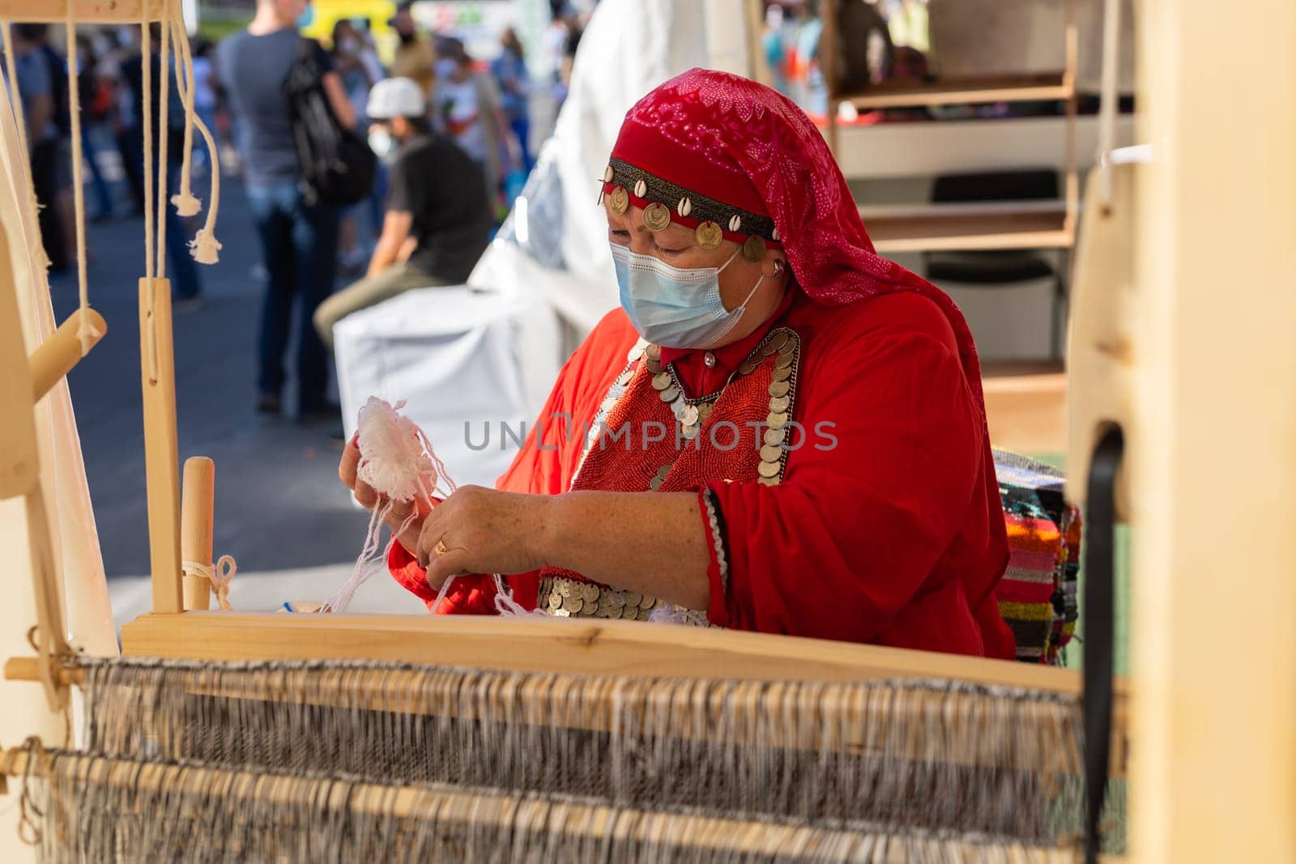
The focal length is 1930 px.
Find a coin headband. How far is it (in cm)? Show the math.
Pixel: (684, 205)
Edge pixels: (603, 176), (778, 237)
Span in the image = √((778 - 603)² + (237 - 176)²) = 185 px
True span ≈ 17.0 cm
Depth = focal length · true span / span in the image = 1930 · 17.0 / 185 = 177.4 cm
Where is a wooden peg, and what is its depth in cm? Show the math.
Pixel: (161, 444)
Edge pixels: (153, 278), (168, 610)
Span in the image = √((168 - 153)² + (610 - 278)²) = 332 px
True span ≈ 25.0 cm
Depth = focal length · true span / span in the image = 1930 · 25.0 / 332 = 145.3 cm
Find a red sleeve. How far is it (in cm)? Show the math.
Pixel: (857, 494)
Edge pixels: (777, 631), (945, 343)
Span in the image = √((945 - 777)² + (631 - 343)²) = 333 px
True span ≈ 28.5 cm
Depth = focal length · true span / span in the image = 1930 · 28.5 / 333 = 165.2 cm
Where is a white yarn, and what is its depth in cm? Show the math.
Pixel: (406, 485)
Edge pixels: (375, 397), (434, 611)
Span in the image = √((434 - 375)² + (611 - 397)²) = 222 px
True span ≈ 20.6 cm
Depth = focal length · true span / span in the image = 1930 · 20.6 / 222 = 179.1 cm
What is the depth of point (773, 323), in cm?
183.4
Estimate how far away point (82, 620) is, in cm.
177.3
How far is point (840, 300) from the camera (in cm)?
178.5
